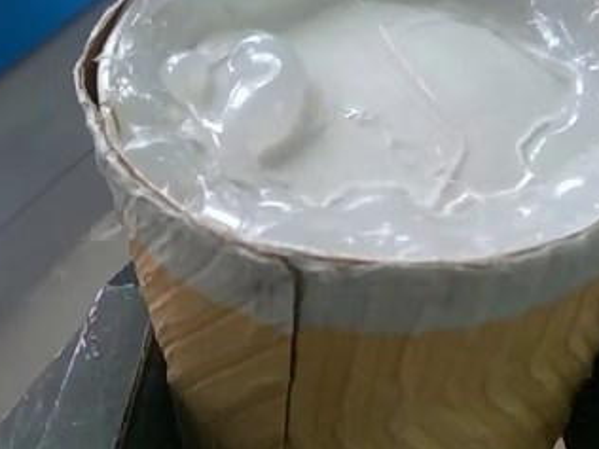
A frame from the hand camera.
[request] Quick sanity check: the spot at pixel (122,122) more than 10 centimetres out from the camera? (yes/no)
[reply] No.
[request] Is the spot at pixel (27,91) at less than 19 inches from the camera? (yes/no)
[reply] Yes.
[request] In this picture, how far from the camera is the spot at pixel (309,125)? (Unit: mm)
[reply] About 65 millimetres.
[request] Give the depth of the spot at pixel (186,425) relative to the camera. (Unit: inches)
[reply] About 2.7 inches.
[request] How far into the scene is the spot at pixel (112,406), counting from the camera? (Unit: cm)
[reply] About 6.4 centimetres.
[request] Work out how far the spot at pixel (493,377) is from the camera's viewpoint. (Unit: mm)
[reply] About 60 millimetres.
